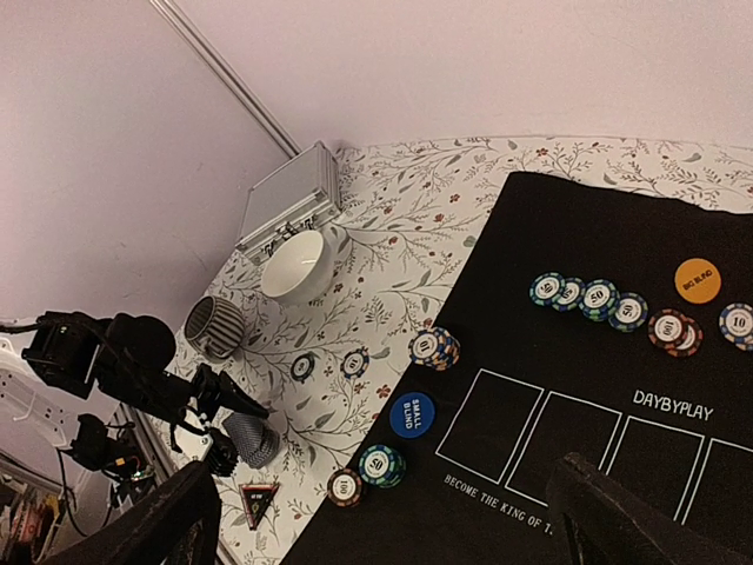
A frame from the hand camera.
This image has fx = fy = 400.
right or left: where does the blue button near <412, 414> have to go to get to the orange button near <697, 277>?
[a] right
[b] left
[a]
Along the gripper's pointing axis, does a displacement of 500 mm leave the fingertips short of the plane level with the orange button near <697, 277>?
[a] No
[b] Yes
[a]
